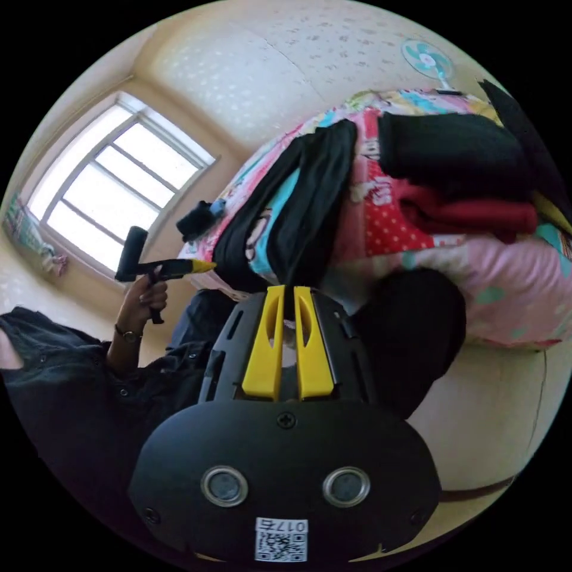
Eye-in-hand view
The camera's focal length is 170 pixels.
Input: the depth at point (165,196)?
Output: 1.459m.
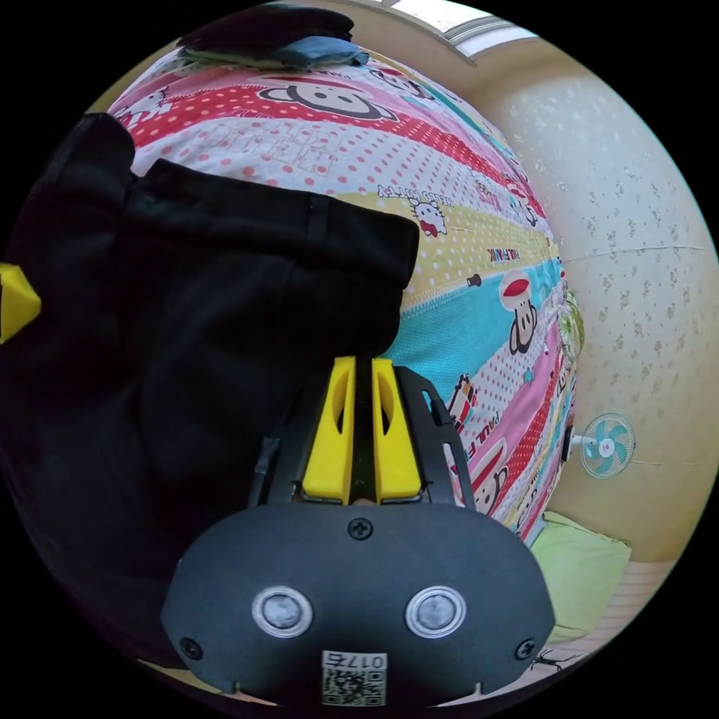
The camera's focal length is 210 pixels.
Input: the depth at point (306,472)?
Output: 0.064m.
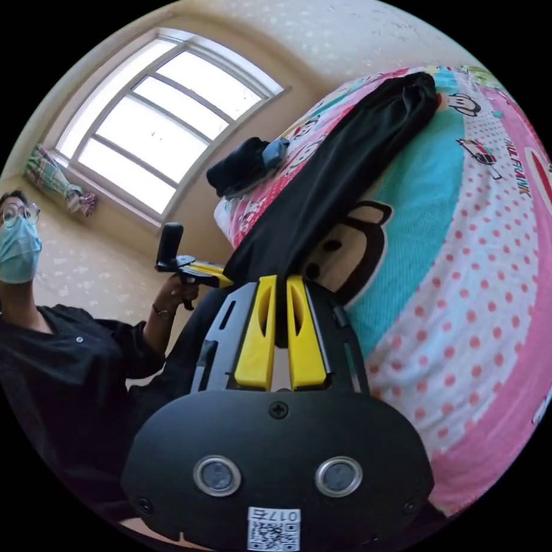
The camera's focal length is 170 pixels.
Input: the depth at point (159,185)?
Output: 1.197m.
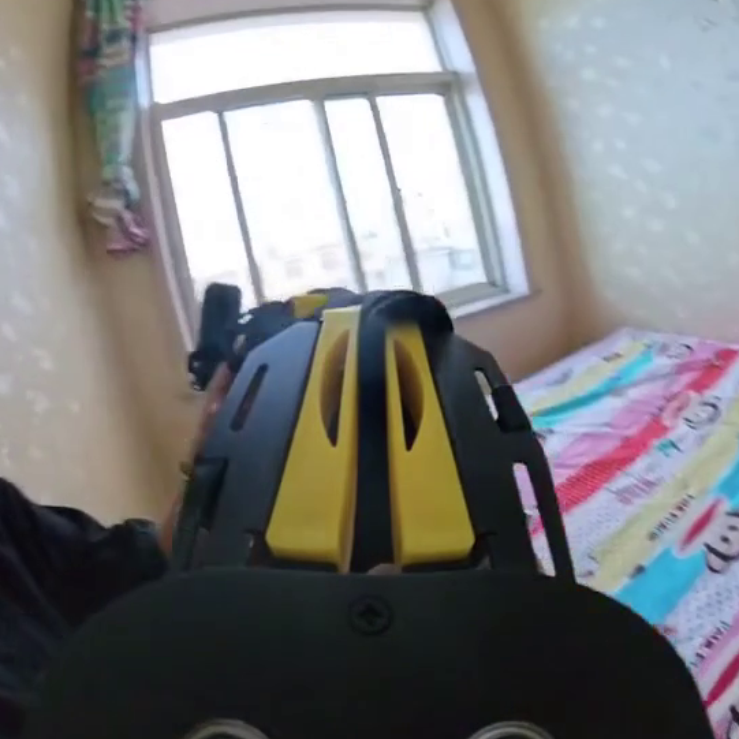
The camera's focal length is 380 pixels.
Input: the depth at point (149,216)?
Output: 1.520m.
